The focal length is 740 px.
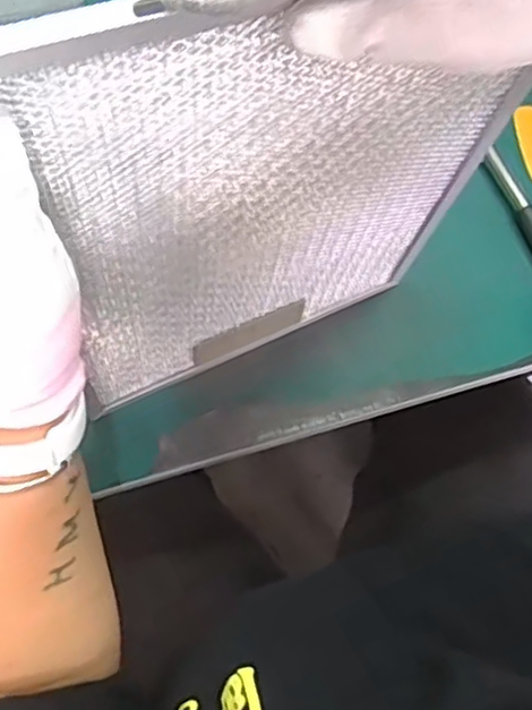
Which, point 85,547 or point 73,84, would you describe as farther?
point 85,547

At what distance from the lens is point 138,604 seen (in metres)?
0.72

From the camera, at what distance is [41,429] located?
0.29 metres

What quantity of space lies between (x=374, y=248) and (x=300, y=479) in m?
0.78

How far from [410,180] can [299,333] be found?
192 mm

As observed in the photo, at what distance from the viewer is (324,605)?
1.163 feet

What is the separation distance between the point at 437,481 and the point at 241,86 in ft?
1.61

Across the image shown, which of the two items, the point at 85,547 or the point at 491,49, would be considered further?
the point at 85,547

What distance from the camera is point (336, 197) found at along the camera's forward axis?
0.39 metres

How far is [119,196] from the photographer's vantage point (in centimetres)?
29.7

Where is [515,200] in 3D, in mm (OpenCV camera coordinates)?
(199, -124, 612)

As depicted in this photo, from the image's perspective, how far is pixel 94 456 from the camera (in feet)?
1.75

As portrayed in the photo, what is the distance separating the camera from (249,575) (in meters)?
0.77

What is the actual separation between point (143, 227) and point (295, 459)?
937 millimetres

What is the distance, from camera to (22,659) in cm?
33.1

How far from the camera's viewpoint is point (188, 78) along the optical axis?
9.91 inches

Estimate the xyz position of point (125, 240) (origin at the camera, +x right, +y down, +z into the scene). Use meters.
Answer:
(-0.065, -0.052, 0.333)

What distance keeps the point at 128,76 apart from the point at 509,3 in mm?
117

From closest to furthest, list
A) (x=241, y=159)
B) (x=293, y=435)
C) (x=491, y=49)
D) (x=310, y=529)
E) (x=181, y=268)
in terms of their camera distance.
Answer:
(x=491, y=49), (x=241, y=159), (x=181, y=268), (x=293, y=435), (x=310, y=529)

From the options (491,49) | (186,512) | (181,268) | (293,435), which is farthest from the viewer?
(186,512)

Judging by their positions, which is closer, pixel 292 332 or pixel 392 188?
pixel 392 188

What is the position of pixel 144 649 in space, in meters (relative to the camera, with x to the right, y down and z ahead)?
(-0.119, 0.285, 0.709)
